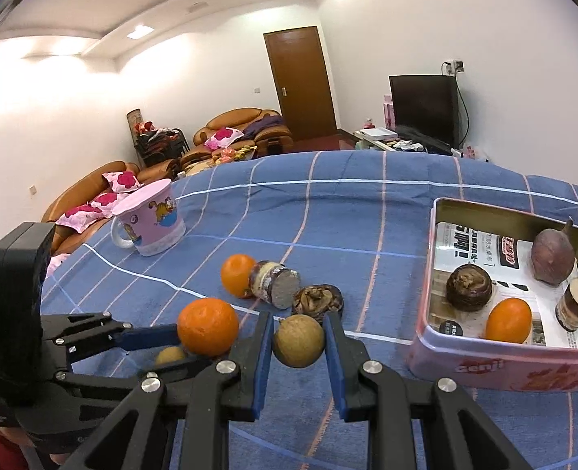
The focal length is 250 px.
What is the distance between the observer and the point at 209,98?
11.831 feet

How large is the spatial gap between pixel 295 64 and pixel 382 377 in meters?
4.487

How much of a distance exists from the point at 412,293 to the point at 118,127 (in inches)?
187.37

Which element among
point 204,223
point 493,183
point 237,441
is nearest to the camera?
point 237,441

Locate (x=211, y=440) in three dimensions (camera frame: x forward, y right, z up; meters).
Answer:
(0.042, -0.019, -0.048)

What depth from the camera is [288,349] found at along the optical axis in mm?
100

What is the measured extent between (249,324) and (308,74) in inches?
173.56

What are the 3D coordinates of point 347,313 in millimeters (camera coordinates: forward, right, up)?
(179, 44, -59)

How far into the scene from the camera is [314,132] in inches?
162.32

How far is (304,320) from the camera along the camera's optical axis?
11.0 cm

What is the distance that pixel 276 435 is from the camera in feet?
0.360

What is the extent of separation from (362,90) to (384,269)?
3180 millimetres

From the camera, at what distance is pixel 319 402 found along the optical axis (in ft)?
0.409

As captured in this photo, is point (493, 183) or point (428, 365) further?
point (493, 183)

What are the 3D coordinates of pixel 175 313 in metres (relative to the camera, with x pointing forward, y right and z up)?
(0.214, -0.110, -0.073)

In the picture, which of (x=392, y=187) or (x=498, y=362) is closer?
(x=498, y=362)

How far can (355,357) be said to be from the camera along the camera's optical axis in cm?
8.0

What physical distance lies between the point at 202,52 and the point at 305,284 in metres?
4.535

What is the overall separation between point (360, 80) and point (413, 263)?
3192 mm

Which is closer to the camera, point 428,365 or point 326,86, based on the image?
point 428,365

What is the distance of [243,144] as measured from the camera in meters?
2.987

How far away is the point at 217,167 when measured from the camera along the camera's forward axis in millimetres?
403

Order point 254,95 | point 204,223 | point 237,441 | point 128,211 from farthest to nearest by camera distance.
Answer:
1. point 254,95
2. point 204,223
3. point 128,211
4. point 237,441
